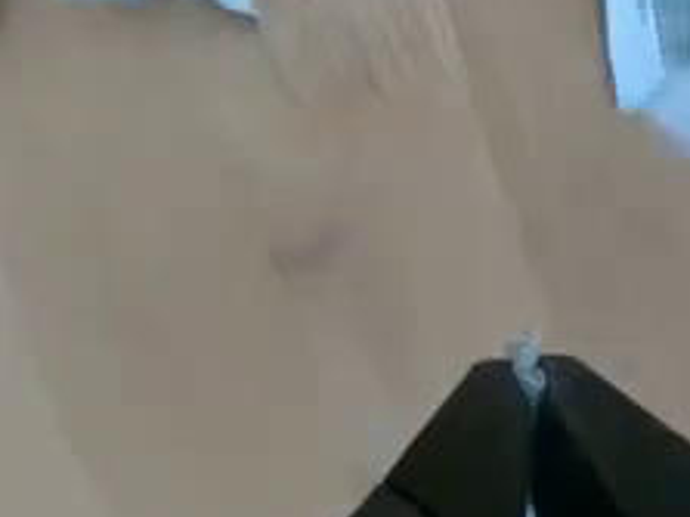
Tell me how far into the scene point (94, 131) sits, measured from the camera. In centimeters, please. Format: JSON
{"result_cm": 18.6}
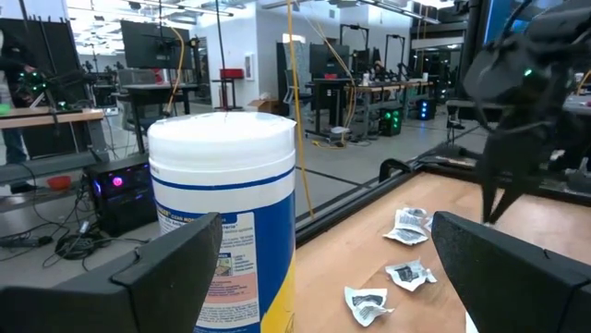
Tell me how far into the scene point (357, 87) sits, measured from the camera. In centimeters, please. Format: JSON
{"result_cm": 437.0}
